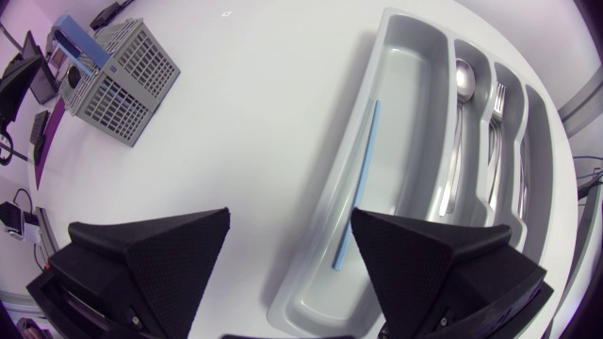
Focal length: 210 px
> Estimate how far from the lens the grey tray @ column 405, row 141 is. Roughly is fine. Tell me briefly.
About 0.20 meters.
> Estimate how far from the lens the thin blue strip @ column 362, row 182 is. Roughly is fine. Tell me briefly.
About 0.19 meters.
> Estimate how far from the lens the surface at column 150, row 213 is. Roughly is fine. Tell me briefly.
About 0.22 meters.
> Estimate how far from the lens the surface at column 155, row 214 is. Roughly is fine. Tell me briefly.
About 0.22 meters.
